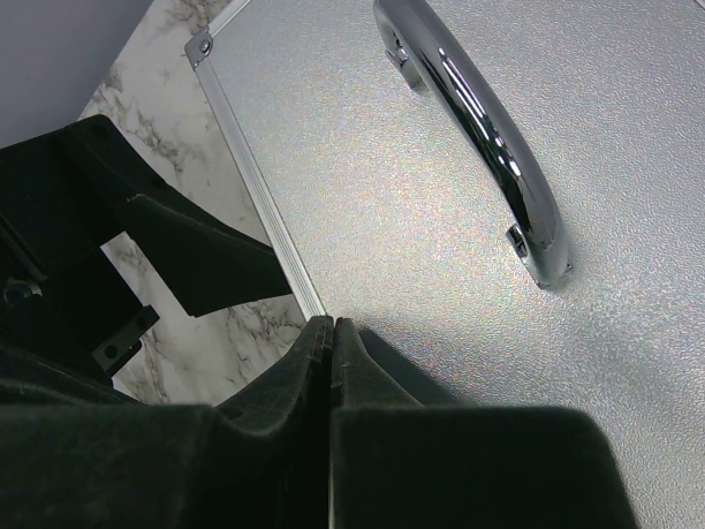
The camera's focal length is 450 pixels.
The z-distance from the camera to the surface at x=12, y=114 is 20.2 inches.
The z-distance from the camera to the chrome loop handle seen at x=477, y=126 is 3.7 inches.
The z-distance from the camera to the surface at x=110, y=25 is 20.2 inches.
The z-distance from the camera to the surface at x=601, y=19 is 5.1 inches.
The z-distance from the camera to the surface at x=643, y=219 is 4.7 inches.
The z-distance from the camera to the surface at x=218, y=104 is 7.6 inches.
